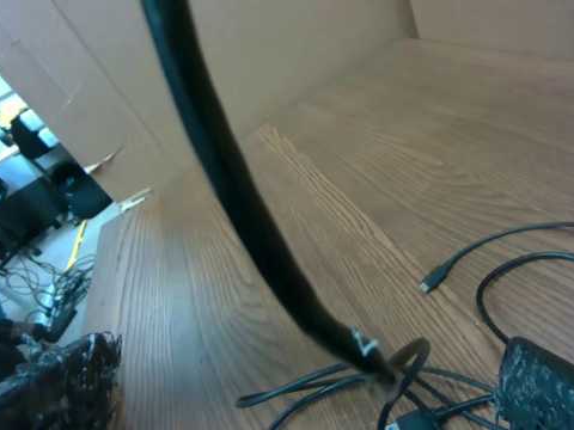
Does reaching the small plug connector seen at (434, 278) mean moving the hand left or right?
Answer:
right
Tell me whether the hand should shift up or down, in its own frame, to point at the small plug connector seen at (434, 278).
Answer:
down
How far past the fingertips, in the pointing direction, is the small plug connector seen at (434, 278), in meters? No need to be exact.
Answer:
roughly 0.24m
